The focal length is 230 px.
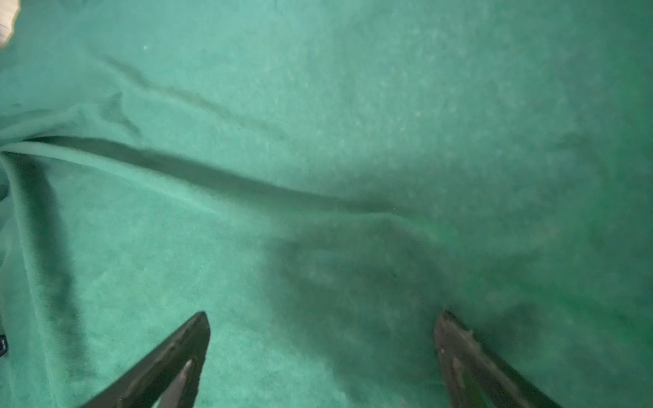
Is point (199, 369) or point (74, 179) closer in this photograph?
point (199, 369)

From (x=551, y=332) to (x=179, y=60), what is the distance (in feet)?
0.834

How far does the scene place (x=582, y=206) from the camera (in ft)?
0.280

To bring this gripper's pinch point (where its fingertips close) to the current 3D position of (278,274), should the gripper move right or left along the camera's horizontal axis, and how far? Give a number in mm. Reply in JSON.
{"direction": "left", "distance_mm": 23}

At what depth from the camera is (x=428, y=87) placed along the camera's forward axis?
109 millimetres

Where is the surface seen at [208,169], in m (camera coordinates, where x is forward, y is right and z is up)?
(0.148, -0.074, 0.020)

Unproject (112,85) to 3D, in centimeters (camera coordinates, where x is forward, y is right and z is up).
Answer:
(19.6, -18.0, 9.3)

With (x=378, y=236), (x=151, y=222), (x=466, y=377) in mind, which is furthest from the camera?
(x=151, y=222)

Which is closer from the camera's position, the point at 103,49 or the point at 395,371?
the point at 395,371

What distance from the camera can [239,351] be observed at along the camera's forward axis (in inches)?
4.98

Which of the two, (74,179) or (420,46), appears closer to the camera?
(420,46)

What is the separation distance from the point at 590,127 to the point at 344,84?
10.3cm

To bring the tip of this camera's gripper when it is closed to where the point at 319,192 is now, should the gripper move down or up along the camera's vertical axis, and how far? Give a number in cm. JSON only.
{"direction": "up", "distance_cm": 5.5}

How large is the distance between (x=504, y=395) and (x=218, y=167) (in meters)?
0.158

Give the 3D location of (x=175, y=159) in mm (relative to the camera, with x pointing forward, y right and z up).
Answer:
(160, -103, 28)

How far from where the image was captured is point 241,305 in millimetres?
129

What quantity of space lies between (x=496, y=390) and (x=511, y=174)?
0.073 m

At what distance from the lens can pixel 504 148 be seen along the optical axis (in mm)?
96

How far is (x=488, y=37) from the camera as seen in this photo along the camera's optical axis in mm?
103

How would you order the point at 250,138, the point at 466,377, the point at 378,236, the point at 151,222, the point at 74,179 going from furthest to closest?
the point at 74,179
the point at 151,222
the point at 250,138
the point at 378,236
the point at 466,377

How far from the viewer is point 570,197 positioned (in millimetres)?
87

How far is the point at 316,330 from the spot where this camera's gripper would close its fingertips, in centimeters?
2.1

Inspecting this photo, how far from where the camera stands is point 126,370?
0.151 metres

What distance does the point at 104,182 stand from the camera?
0.603 feet

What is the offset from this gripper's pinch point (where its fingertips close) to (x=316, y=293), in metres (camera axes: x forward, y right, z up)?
(0.021, -0.002, 0.007)

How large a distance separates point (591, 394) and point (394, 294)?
6.8 centimetres

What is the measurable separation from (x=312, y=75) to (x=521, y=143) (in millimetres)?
105
